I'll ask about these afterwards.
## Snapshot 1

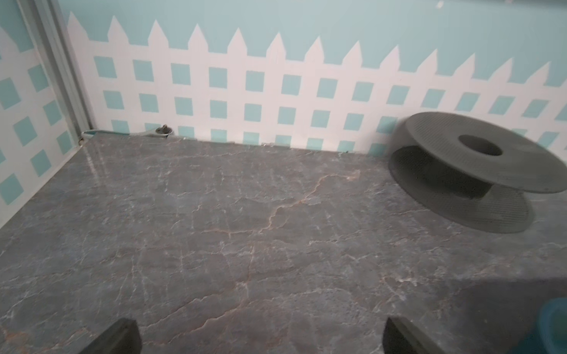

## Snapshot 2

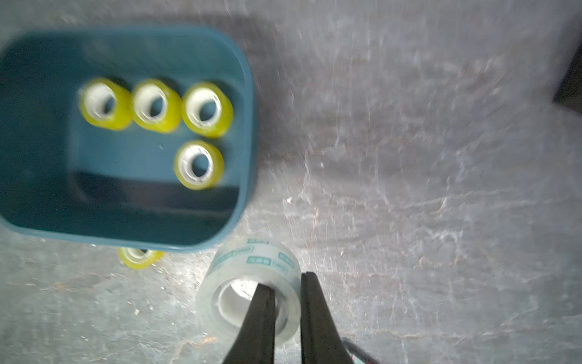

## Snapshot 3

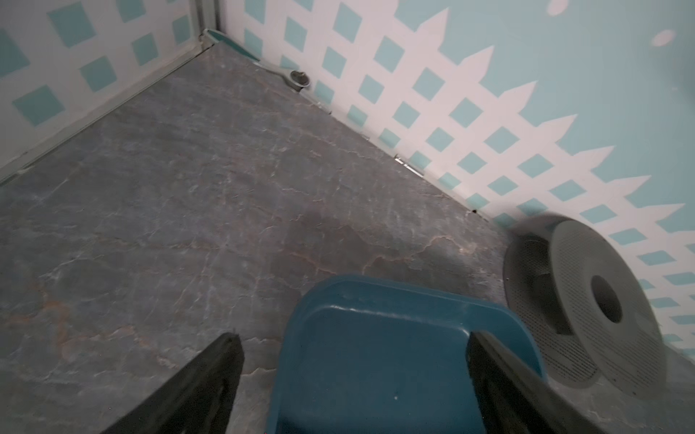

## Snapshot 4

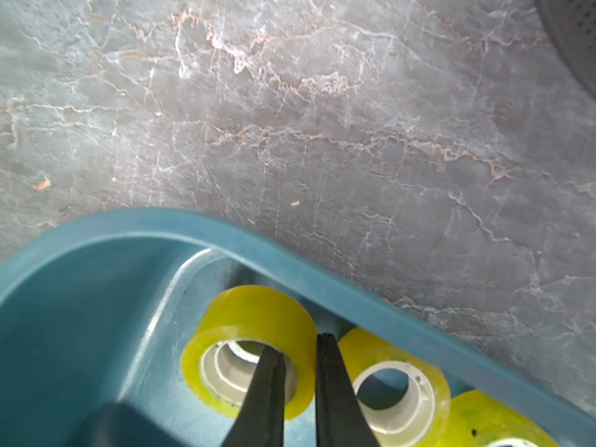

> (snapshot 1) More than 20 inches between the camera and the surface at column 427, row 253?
no
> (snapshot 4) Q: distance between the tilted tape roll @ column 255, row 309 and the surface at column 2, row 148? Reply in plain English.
The direct distance between the tilted tape roll @ column 255, row 309 and the surface at column 2, row 148 works out to 5.7 inches.
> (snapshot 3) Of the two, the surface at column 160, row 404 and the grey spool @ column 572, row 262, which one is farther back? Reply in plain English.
Of the surface at column 160, row 404 and the grey spool @ column 572, row 262, the one farther from the camera is the grey spool @ column 572, row 262.
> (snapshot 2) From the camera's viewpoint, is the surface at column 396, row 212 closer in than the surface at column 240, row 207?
no
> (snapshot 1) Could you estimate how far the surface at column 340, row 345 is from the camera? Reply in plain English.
From the lens, the surface at column 340, row 345 is about 8.5 inches away.
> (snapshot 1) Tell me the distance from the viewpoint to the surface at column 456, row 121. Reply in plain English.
From the lens, the surface at column 456, row 121 is about 17.9 inches away.
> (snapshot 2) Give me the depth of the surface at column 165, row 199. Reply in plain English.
The range from the camera to the surface at column 165, row 199 is 8.8 inches.
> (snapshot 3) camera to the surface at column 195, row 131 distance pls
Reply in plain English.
The z-distance from the camera to the surface at column 195, row 131 is 10.3 inches.
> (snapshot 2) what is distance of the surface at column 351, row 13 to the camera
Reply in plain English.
From the lens, the surface at column 351, row 13 is about 8.1 inches away.
